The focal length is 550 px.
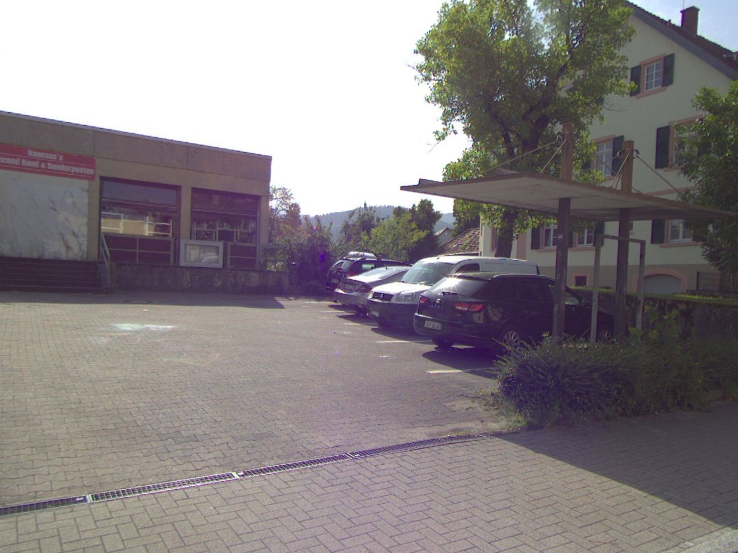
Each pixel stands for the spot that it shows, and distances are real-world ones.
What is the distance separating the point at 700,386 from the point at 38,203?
18644mm

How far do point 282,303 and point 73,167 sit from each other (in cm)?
925

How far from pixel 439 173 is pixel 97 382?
5.03 metres

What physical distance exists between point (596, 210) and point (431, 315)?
162 inches

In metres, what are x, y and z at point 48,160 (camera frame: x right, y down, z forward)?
(-10.60, -3.69, 17.67)

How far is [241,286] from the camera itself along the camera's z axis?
19107 mm

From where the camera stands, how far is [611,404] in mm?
6386

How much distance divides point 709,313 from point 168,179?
678 inches

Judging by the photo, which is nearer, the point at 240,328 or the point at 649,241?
the point at 240,328

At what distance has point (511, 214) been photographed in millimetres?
18458

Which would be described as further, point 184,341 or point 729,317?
point 729,317

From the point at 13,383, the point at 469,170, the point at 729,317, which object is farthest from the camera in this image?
the point at 729,317

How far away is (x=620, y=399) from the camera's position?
21.2 ft

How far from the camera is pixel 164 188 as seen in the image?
66.0ft

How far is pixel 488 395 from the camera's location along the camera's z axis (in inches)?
257

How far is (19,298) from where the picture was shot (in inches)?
453

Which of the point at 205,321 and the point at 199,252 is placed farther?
the point at 199,252

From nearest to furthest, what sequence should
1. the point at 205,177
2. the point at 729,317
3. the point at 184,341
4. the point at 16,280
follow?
the point at 184,341 → the point at 729,317 → the point at 16,280 → the point at 205,177

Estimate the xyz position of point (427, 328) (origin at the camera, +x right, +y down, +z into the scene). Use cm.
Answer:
(99, 87, 951)

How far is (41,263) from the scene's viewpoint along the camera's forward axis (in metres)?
15.3

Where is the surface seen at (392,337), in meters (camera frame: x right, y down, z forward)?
(0.42, 1.11, 10.41)

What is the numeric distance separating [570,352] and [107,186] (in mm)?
21480

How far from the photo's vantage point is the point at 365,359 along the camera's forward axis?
26.7 ft
